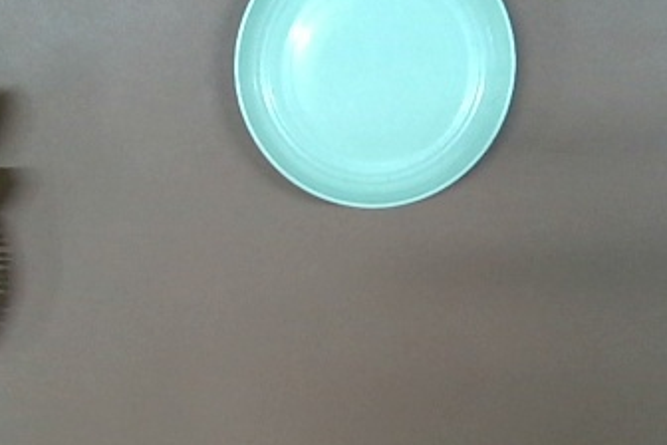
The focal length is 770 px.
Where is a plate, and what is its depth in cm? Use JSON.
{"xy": [378, 46], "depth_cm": 56.2}
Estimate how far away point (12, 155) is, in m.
0.59
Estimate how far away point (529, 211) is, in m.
0.60
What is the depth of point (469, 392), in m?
0.63
